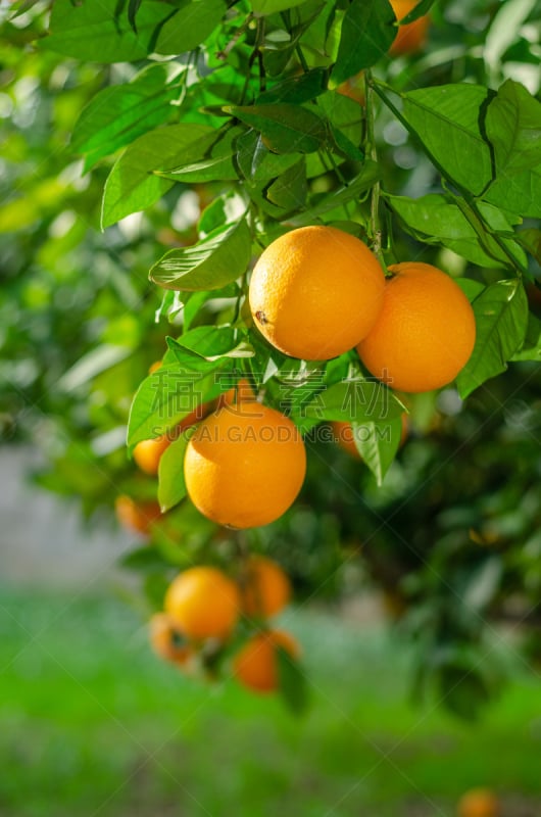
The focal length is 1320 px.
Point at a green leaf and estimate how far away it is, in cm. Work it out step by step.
Pixel: (449, 228)
Edge pixels: (386, 196), (508, 259)
Span in pixels = sqrt((508 - 386)^2 + (259 - 196)^2) = 137 px
True span: about 8.3 cm
Depth = focal length * true span / span in pixels = 1320 * 8.3 / 137 = 80.0 cm
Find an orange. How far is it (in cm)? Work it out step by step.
Pixel: (315, 292)
Edge pixels: (264, 336), (367, 248)
Span in pixels = sqrt((367 - 264)^2 + (336 - 248)^2) = 135 px
True span: about 7.5 cm
Depth = focal length * true span / span in pixels = 1320 * 7.5 / 135 = 73.3 cm
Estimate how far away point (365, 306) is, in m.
0.73
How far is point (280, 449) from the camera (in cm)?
78.0
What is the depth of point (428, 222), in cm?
78.6
